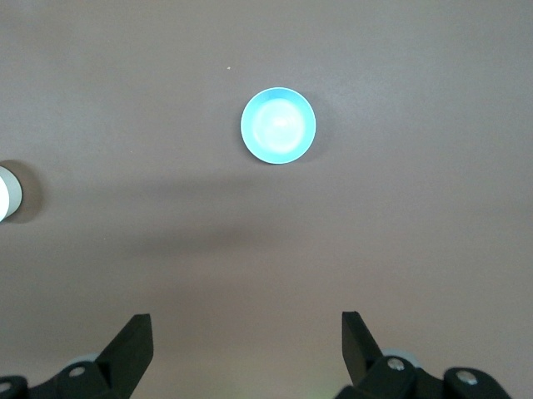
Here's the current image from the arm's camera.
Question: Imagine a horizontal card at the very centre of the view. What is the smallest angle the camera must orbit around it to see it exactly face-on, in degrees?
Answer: 11°

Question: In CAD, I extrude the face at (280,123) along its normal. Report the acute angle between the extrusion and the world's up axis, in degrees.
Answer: 1°

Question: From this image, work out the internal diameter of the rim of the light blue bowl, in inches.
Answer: 4 in

